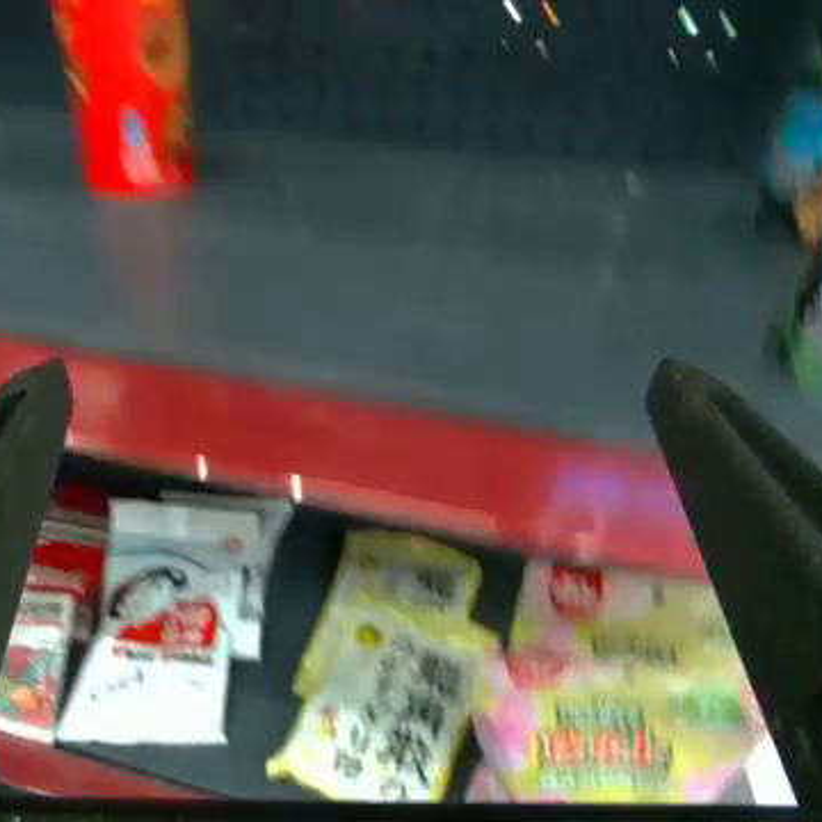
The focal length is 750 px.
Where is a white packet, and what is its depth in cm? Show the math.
Position in the image: (151, 683)
Endpoints: (83, 669), (227, 669)
Span in pixels = 227 − 83 = 144 px
True span ≈ 11.8 cm
Depth = focal length × true span / span in pixels = 750 × 11.8 / 144 = 61.5 cm
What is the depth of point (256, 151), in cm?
50.5
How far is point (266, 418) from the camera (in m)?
0.277
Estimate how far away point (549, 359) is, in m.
0.301
